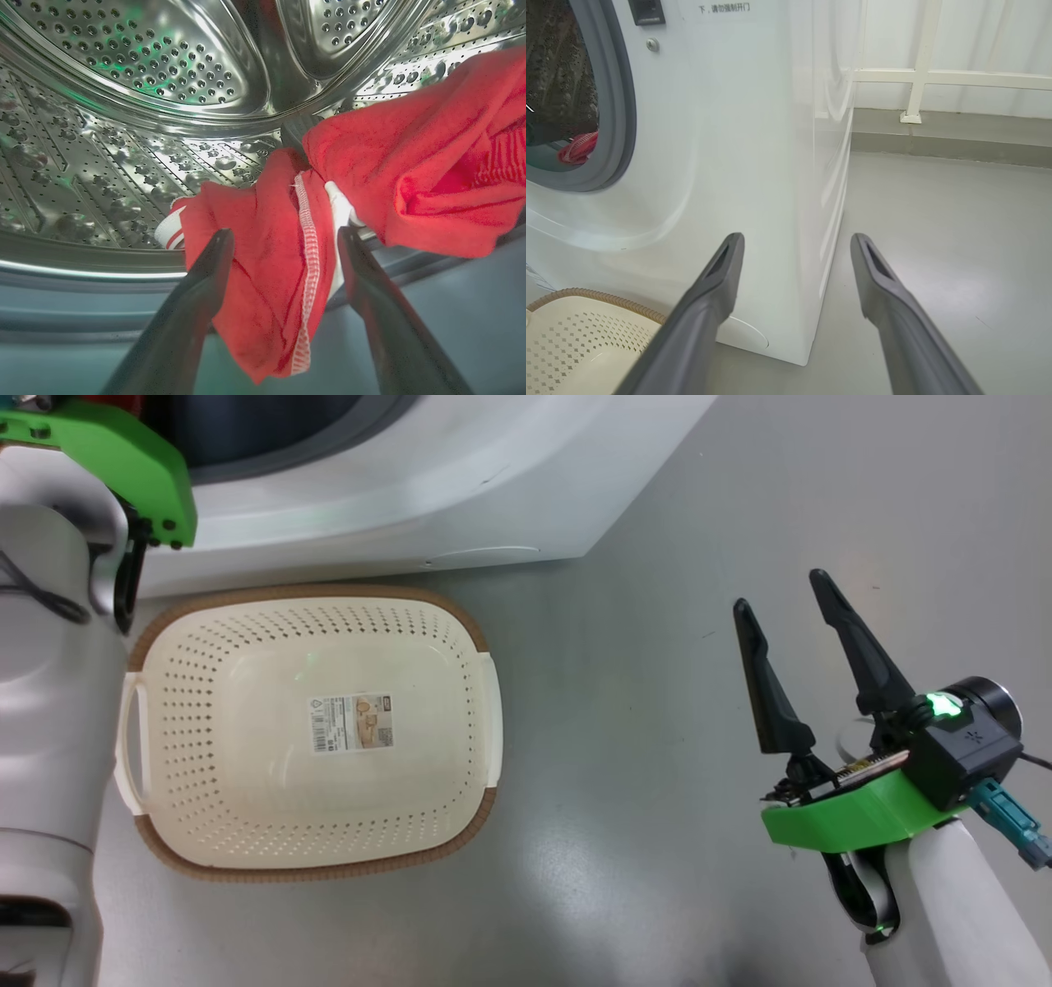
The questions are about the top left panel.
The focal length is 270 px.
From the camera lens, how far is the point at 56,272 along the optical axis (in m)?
0.157

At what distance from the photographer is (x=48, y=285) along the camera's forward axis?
15.1 centimetres

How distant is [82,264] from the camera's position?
0.170 m

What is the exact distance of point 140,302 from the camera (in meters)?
0.167

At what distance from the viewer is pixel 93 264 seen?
0.566 feet

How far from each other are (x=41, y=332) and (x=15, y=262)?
0.044 m

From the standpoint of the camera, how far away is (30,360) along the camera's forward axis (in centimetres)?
12.5

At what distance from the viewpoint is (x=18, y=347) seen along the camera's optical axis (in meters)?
0.126

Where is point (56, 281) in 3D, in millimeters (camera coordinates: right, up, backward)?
(-115, -47, -154)

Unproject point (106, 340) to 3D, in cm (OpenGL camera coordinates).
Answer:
(-8.3, -7.5, -14.6)

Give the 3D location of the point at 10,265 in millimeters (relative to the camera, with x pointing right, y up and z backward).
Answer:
(-135, -37, -148)

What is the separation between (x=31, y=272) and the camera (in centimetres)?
15.1

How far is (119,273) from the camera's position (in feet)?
0.570
